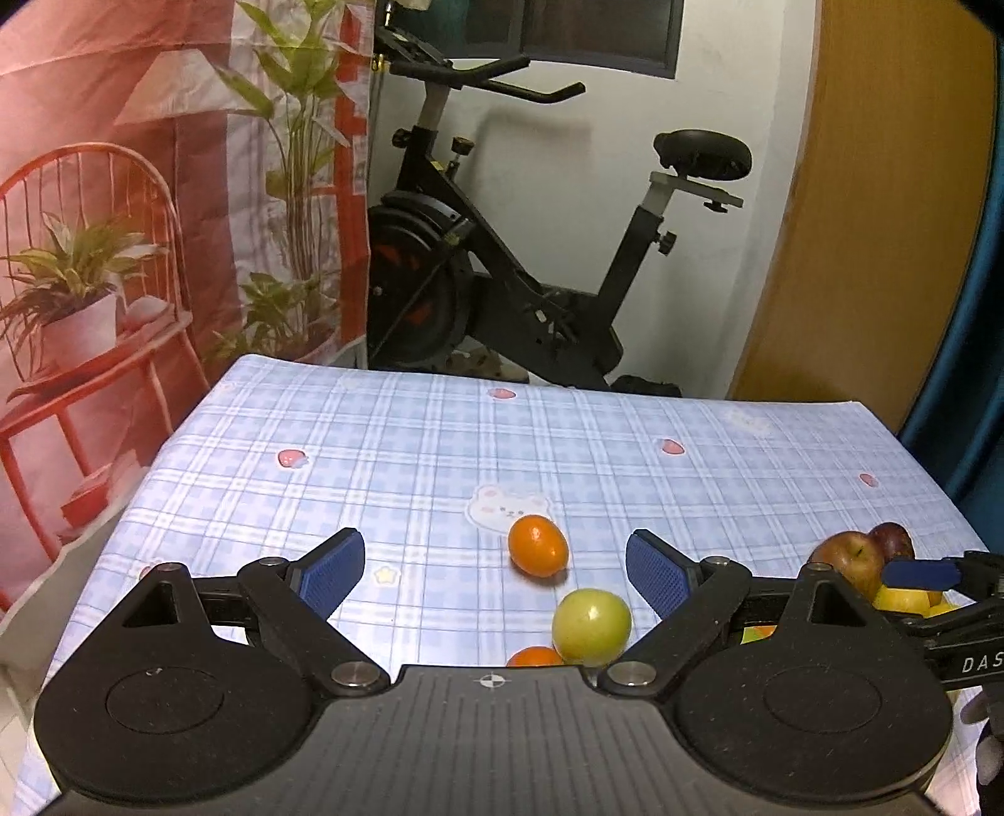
- How wide must the gripper open to fit around the round orange tangerine at 538,548? Roughly is fine.
- 4 cm.
- What's the camera's distance to the round orange tangerine at 538,548? Roughly is fine.
- 29 cm.
- At what distance from the camera does the exercise bike at 430,301 appear? Roughly is fine.
- 120 cm.
